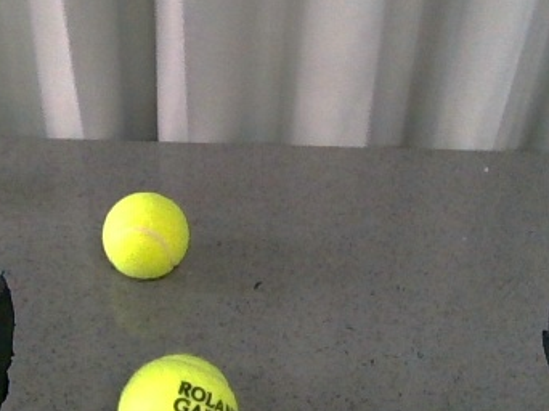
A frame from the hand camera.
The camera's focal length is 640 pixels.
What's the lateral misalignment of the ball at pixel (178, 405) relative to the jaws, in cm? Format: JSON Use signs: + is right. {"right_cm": -2.9}
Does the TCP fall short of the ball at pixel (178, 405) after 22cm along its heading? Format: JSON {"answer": false}
